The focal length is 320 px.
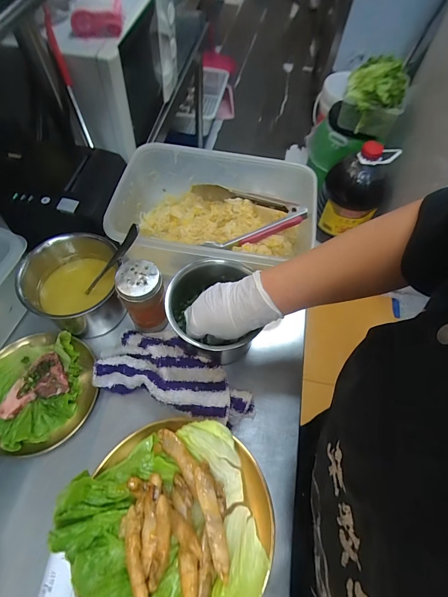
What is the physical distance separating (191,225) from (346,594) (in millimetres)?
500

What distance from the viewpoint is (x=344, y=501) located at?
0.736ft

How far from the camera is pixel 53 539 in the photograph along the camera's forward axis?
9.75 inches

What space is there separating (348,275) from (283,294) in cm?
7.1

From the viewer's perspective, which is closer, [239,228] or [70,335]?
[70,335]

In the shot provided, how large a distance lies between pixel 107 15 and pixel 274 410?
727mm

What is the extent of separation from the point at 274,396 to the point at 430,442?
309mm

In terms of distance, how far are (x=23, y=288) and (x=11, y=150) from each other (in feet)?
1.313

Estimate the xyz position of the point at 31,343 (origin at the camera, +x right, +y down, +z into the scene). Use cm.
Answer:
(-28.3, 6.6, 47.1)

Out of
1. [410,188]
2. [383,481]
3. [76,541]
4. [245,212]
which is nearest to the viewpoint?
[383,481]

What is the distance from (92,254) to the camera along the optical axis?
1.635 feet

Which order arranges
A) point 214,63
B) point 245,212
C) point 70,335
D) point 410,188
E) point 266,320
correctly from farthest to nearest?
1. point 214,63
2. point 410,188
3. point 245,212
4. point 70,335
5. point 266,320

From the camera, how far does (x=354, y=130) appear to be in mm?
1340

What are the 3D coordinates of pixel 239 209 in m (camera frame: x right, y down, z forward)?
(0.025, -0.150, 0.538)

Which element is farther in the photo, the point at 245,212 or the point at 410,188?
the point at 410,188

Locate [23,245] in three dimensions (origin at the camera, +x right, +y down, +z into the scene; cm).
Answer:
(-28.5, -7.5, 45.6)

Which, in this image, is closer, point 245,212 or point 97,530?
point 97,530

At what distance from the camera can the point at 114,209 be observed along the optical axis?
49.7 centimetres

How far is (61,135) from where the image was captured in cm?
59.5

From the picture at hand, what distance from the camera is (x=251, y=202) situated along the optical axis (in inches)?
21.46

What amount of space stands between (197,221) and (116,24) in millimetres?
387

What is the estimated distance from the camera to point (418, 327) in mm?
202

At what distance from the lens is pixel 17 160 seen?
2.136ft
